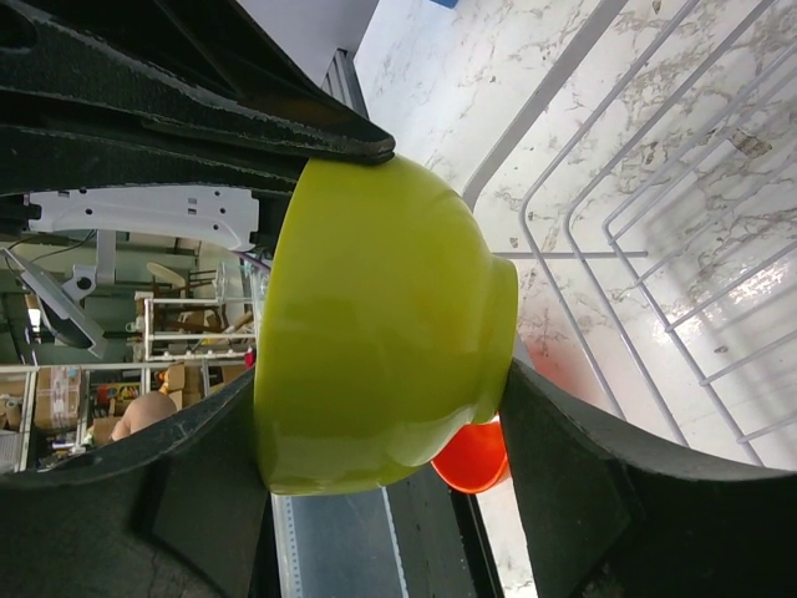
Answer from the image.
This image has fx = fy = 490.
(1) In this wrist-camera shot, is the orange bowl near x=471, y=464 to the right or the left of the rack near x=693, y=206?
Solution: left
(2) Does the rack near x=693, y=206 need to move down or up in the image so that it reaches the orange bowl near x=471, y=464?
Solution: down
